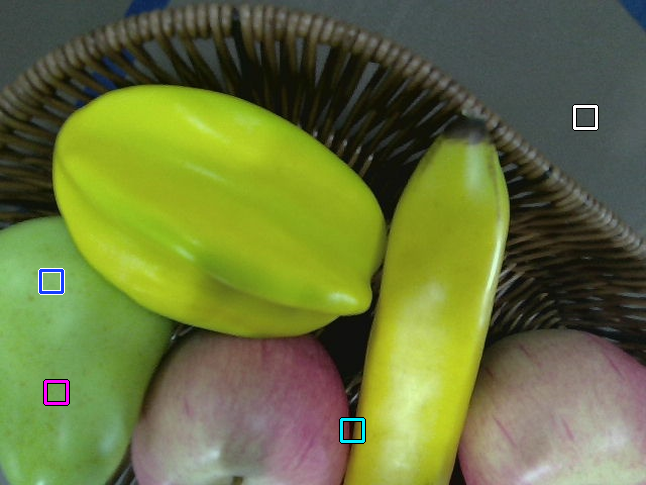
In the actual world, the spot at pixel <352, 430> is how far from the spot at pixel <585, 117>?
15.2 centimetres.
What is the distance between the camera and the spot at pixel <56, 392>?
13.3 centimetres.
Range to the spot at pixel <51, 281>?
13.8 centimetres.
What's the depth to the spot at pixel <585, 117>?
18.3 centimetres.
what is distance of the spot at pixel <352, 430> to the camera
17.7 centimetres.
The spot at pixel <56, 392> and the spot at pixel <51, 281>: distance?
3.2 centimetres.
